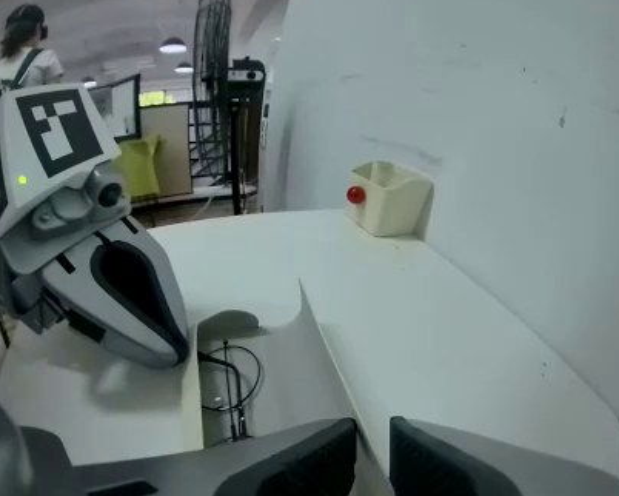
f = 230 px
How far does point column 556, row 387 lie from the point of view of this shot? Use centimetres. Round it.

13 centimetres.

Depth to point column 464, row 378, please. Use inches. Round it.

6 inches.

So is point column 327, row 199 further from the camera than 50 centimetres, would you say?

Yes.

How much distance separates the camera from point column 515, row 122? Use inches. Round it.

9 inches.

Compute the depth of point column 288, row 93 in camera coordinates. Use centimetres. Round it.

115 centimetres.

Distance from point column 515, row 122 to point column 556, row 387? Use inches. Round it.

14 inches.

